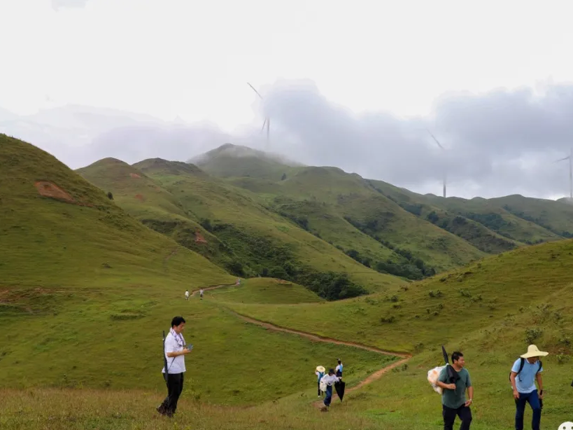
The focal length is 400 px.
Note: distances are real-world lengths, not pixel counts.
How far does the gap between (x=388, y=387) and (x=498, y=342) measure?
317 inches

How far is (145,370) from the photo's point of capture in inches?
1436

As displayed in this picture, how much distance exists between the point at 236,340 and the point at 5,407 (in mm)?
28923

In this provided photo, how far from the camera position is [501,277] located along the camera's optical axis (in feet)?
149

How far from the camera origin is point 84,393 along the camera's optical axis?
1871cm

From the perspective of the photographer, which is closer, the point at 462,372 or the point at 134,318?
the point at 462,372

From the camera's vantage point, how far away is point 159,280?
66.8 meters

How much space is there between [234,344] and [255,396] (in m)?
8.87

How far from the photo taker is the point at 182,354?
1205cm

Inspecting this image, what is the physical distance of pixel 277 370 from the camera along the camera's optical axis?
35750 millimetres

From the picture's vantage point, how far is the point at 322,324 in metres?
44.4

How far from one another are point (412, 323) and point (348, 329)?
6854 mm

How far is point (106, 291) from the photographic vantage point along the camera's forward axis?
5598 centimetres

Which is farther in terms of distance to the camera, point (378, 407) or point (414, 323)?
point (414, 323)

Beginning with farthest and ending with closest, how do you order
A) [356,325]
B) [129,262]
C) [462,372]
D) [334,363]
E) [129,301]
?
[129,262] → [129,301] → [356,325] → [334,363] → [462,372]

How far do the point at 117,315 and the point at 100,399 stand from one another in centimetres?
3417

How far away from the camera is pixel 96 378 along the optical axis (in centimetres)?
3565

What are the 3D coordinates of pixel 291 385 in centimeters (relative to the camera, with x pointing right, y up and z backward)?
(46, -1413, -3319)

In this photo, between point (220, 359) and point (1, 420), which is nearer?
point (1, 420)

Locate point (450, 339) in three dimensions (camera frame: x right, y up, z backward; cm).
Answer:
(1526, -1158, -3630)

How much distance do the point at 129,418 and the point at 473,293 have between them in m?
40.9

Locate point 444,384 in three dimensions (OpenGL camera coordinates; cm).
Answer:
(429, -460, -1056)

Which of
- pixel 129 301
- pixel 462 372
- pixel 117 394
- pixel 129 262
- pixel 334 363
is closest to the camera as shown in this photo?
pixel 462 372
